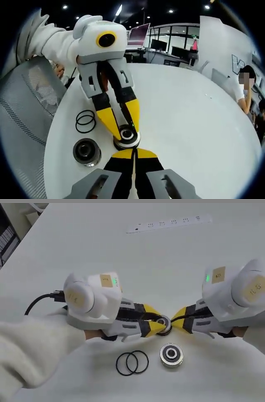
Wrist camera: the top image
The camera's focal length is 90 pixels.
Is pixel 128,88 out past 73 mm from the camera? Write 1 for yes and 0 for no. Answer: 1
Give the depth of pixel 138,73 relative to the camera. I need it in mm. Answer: 406
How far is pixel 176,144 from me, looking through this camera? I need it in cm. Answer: 13.6
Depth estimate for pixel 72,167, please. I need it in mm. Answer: 85
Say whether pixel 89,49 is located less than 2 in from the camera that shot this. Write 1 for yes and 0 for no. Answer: 0
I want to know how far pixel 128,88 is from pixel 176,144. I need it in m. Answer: 0.132
